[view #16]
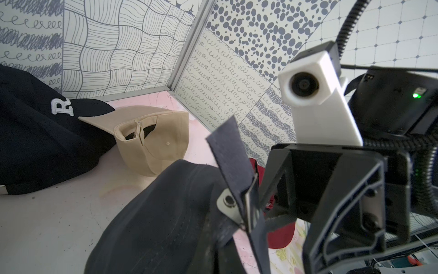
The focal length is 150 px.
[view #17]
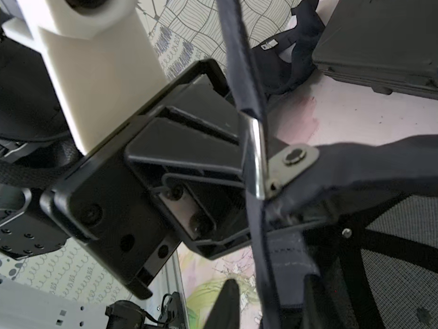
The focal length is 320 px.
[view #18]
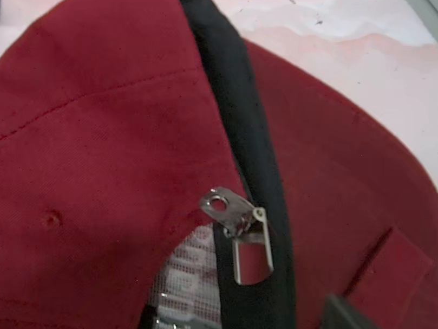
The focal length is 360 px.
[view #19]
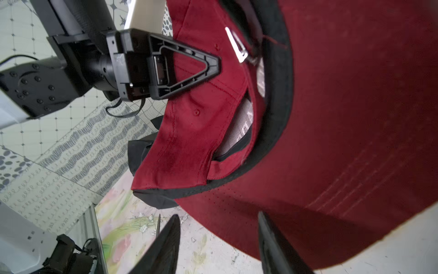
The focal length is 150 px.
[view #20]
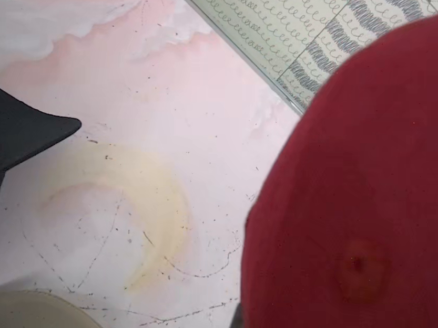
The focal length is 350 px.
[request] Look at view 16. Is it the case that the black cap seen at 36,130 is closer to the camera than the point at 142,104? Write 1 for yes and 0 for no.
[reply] 1
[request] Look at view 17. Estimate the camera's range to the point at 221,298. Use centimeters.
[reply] I'd estimate 8.9 cm.
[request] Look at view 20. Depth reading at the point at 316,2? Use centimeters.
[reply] The camera is 58.7 cm from the point at 316,2.
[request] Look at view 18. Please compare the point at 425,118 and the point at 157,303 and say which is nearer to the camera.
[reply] That's the point at 157,303.
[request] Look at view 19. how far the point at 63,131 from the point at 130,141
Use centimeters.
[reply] Estimated: 23.4 cm.
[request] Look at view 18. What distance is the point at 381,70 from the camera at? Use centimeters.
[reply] 28.0 cm or so.
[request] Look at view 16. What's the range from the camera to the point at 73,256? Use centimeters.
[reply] 21.0 cm from the camera.
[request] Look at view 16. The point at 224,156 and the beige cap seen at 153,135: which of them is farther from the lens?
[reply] The beige cap seen at 153,135 is farther.
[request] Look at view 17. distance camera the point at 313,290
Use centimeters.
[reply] The point at 313,290 sits about 8.8 cm away.
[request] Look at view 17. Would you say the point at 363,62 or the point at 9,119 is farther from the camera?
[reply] The point at 363,62, it's more distant.
